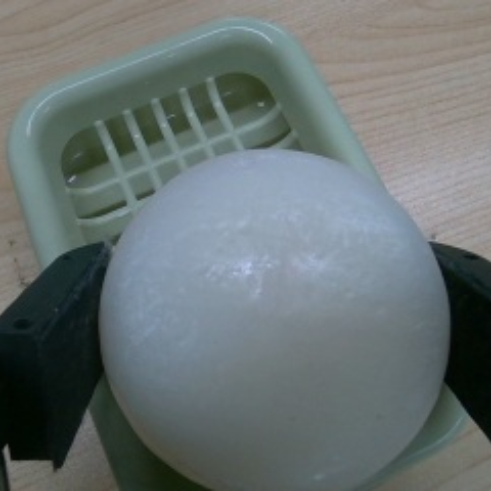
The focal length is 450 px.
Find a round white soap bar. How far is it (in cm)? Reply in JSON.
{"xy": [275, 299], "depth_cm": 6.9}
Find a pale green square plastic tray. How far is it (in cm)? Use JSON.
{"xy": [217, 93], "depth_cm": 13.2}
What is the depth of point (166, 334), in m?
0.071
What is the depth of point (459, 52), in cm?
15.8
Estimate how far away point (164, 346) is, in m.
0.071
